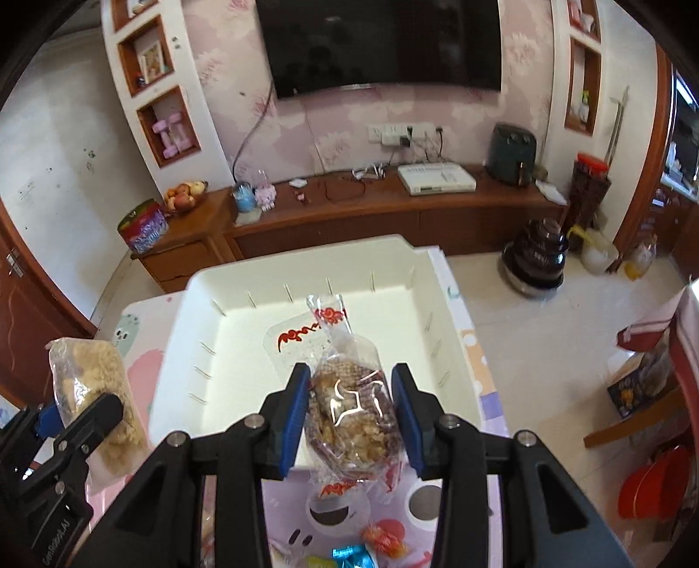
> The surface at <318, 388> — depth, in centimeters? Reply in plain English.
The surface at <318, 388> is at a depth of 10.7 cm.
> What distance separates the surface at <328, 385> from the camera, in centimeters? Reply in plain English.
The estimated depth of the surface at <328, 385> from the camera is 10.5 cm.
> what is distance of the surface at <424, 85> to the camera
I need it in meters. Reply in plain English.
The z-distance from the camera to the surface at <424, 85> is 0.940 m.
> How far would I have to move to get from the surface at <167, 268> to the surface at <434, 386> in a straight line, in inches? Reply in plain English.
The Euclidean distance from the surface at <167, 268> to the surface at <434, 386> measures 50.5 in.
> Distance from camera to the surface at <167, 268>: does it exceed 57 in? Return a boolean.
false
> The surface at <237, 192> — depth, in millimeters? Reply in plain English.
The camera sees the surface at <237, 192> at a depth of 1111 mm.
